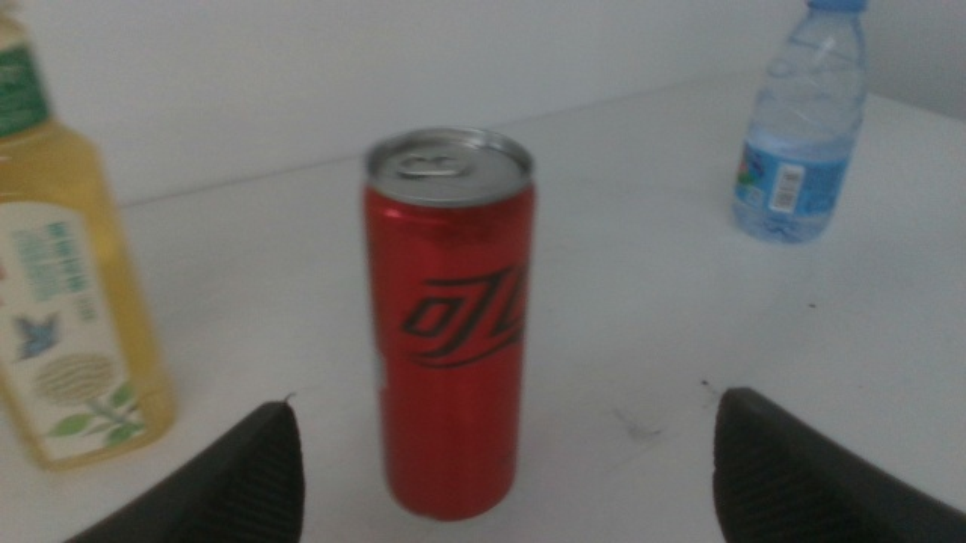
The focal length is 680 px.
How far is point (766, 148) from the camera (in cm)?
42.7
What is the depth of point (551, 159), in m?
0.574
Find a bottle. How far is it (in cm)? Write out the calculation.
Location: (806, 118)
Edge pixels: (756, 104), (858, 131)
Apparent span = sqrt((858 - 756)^2 + (131 - 104)^2) = 106 px
Physical span ≈ 6.1 cm
Distance from the camera = focal length * physical span / apparent span = 680 * 6.1 / 106 = 39.1 cm
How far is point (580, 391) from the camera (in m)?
0.338
